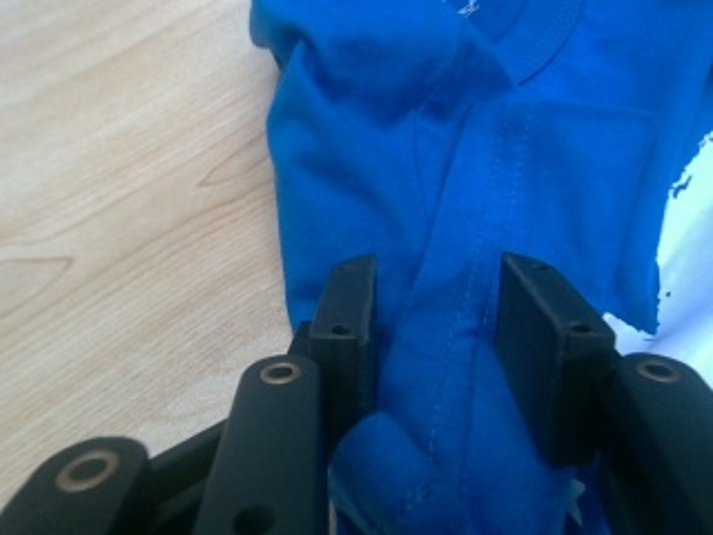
Looking from the camera, how much further away is pixel column 7, row 179 than pixel column 342, row 295? Answer: 0.058 m
what is distance of pixel column 94, row 433 to the camera Answer: 0.111 m
What is the depth value of pixel column 388, row 117? Answer: 0.125 m
depth of pixel column 658, row 150 Answer: 0.109 m
